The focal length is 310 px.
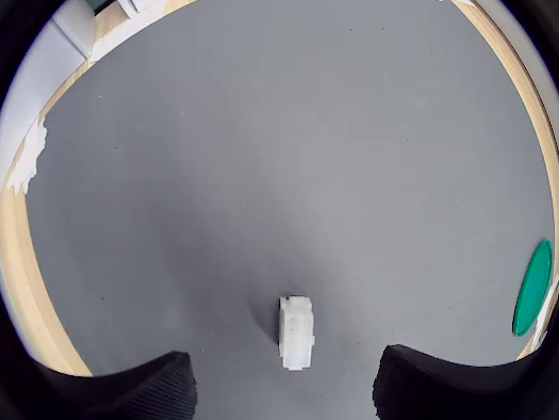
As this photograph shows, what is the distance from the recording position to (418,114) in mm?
126

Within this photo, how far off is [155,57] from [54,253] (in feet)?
0.427

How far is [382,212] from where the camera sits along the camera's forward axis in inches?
4.83

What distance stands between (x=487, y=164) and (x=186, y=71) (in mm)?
169

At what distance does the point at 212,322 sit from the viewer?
0.118 meters

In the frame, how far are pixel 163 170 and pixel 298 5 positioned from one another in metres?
0.116

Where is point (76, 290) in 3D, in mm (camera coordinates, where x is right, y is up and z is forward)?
(-115, -47, 118)

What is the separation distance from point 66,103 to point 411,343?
0.812ft

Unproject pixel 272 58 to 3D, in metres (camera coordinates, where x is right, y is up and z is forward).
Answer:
(-0.004, 0.072, 0.127)

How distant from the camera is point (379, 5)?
13.2 cm

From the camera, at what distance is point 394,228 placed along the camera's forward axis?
12.2cm

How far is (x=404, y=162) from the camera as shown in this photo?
0.124 metres

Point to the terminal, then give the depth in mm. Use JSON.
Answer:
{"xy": [296, 332], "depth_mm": 98}

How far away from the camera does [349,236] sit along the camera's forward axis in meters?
0.122

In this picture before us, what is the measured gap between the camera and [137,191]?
0.122 m
